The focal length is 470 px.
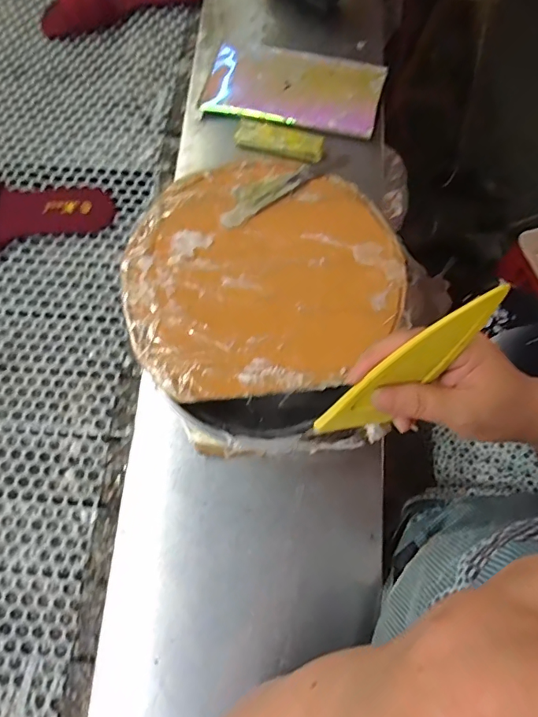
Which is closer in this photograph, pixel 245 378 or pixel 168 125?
pixel 245 378

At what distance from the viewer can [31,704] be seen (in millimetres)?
413

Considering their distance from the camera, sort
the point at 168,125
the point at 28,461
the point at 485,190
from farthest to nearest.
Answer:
the point at 485,190
the point at 168,125
the point at 28,461

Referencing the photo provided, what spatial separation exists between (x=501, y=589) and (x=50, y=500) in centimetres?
46.4

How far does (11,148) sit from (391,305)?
0.539 meters

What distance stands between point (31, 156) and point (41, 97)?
0.327 ft

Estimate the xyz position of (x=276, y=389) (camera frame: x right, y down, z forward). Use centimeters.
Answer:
(0.7, 2.6, 38.8)

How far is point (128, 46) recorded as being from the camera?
0.669m

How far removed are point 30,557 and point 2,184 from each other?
0.445m

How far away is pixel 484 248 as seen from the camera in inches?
53.49

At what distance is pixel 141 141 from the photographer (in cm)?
60.4

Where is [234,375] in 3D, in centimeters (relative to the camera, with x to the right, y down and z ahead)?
(-2.9, 1.5, 38.9)

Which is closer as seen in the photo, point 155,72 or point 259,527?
point 259,527

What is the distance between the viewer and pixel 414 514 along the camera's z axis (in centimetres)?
45.4

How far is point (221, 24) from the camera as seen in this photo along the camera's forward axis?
2.083 feet

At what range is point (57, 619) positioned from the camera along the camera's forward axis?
17.06 inches

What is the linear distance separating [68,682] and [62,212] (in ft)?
1.612

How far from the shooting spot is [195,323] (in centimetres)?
40.5

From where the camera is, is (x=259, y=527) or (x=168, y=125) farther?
(x=168, y=125)

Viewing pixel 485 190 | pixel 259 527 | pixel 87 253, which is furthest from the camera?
pixel 485 190

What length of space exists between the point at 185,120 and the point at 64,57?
239mm

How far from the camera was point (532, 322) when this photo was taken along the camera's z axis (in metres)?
0.579

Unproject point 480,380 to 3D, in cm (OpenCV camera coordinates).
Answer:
(12.8, 1.3, 28.1)
